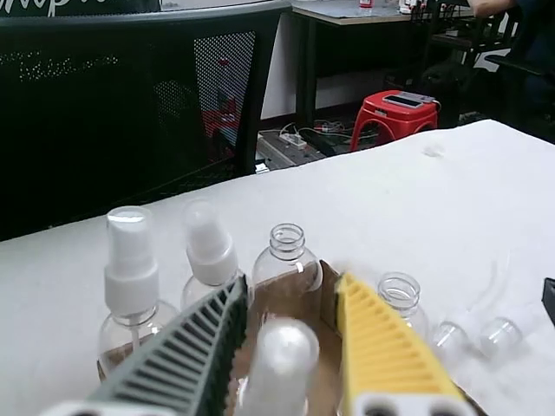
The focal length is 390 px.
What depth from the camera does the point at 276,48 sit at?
2.285m

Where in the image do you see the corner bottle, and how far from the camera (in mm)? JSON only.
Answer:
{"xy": [130, 286], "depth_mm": 167}

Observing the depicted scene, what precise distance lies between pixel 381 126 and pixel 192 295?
1.692 meters

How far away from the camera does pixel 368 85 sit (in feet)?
8.678

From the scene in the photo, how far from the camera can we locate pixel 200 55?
19.40 inches

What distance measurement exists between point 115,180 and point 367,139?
5.232 feet

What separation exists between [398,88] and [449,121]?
478 millimetres

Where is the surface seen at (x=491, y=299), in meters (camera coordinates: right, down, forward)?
(0.175, 0.075, 0.322)

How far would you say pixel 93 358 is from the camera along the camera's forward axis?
27.9 centimetres

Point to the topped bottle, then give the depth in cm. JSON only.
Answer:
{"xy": [279, 360], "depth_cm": 10.9}

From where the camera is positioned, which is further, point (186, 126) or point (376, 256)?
point (186, 126)

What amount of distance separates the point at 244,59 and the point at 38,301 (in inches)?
15.08

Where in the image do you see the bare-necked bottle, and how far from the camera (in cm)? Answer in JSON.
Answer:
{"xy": [286, 255], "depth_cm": 21.2}

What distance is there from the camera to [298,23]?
2.244 meters

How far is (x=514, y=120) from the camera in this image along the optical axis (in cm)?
166.0

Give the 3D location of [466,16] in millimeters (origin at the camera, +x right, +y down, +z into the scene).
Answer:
(968, -980, 2007)

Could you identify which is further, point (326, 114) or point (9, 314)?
point (326, 114)

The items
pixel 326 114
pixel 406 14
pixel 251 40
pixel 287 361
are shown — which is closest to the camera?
pixel 287 361

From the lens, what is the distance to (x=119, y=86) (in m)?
0.479

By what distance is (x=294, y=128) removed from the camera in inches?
101.04
